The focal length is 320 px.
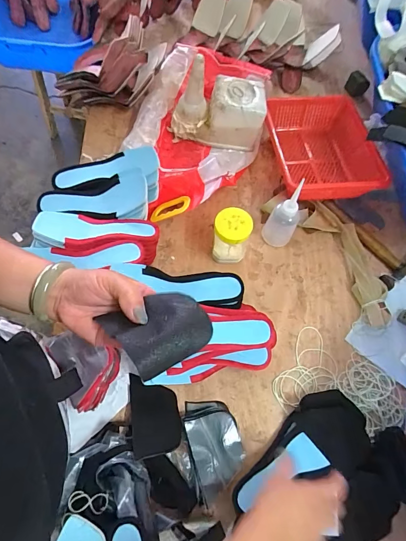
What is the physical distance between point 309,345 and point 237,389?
0.551 ft

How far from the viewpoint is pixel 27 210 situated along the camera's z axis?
1.543 m

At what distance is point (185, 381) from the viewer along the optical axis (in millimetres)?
563

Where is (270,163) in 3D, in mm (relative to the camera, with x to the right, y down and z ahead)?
(169, -269, 810)

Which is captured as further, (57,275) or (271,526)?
(271,526)

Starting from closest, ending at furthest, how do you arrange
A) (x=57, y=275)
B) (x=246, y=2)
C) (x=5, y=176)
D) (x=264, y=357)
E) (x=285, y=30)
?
(x=57, y=275) < (x=264, y=357) < (x=246, y=2) < (x=285, y=30) < (x=5, y=176)

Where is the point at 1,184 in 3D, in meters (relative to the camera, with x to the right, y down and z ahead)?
(-1.026, -0.440, 1.641)

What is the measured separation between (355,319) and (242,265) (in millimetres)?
255

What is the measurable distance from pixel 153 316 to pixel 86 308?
0.251 ft

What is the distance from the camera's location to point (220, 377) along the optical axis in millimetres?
604

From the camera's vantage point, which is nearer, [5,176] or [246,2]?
[246,2]

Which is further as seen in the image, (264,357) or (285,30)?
(285,30)

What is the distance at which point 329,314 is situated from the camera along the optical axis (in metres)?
0.664

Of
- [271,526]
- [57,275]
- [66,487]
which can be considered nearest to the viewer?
[57,275]

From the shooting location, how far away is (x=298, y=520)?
381 mm

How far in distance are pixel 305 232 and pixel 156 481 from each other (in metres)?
0.563

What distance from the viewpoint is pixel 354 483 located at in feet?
1.692

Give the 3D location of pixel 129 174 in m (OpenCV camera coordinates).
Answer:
(-0.152, -0.198, 0.665)

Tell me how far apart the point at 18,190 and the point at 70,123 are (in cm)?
45.9

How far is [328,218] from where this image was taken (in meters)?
0.765

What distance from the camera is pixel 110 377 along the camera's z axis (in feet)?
1.828

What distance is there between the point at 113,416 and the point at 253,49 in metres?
0.984

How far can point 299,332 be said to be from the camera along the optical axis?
2.114ft
